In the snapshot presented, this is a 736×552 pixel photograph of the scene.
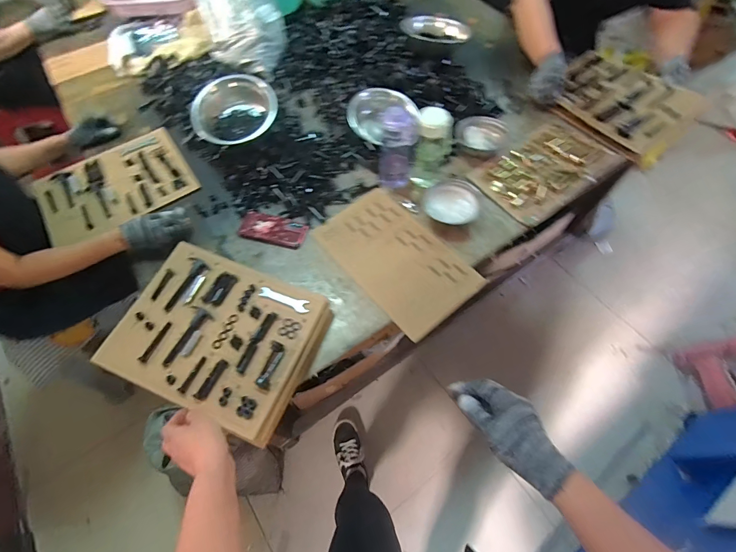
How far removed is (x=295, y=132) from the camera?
105.8cm

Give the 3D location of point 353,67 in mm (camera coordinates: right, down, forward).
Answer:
(-53, -738, 1252)

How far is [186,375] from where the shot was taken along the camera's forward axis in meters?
0.693

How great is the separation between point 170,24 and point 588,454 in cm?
240.0

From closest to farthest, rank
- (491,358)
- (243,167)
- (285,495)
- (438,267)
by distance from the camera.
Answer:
(438,267) < (243,167) < (285,495) < (491,358)

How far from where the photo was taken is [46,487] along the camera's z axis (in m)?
1.289

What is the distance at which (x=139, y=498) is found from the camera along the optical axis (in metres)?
1.332

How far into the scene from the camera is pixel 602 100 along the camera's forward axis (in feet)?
3.718

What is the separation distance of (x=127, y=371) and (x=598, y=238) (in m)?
1.956

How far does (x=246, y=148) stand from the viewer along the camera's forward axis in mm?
1028

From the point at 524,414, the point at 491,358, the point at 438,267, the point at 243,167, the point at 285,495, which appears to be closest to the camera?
the point at 524,414

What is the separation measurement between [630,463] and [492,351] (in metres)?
0.625

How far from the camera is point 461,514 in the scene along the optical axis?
4.102ft

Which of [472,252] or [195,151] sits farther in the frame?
[195,151]

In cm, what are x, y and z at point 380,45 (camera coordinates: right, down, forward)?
(4.2, -81.6, 125.1)

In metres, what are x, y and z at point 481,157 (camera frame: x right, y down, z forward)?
(0.324, -0.340, 1.014)

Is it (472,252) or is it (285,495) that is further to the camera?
(285,495)

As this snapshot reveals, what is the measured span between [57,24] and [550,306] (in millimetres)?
2513

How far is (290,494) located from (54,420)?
0.979 m

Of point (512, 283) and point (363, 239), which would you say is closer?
point (363, 239)

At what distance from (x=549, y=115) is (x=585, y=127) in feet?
0.364

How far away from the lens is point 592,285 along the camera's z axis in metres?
1.761

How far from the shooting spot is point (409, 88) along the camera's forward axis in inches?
44.01
